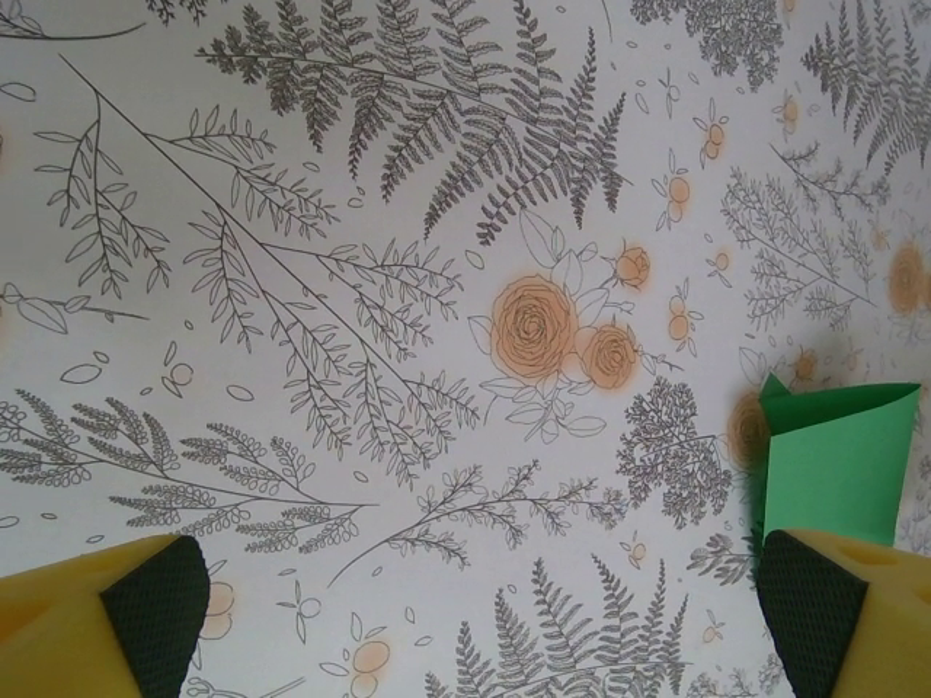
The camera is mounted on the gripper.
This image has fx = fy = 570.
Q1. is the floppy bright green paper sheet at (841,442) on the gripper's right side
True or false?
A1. True

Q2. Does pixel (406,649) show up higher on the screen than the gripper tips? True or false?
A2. False

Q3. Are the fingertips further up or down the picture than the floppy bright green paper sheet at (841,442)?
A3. Down

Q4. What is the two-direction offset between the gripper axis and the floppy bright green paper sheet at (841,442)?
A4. 183 mm to the right, then 93 mm down

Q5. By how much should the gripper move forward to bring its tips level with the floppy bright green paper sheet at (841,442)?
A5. 164 mm

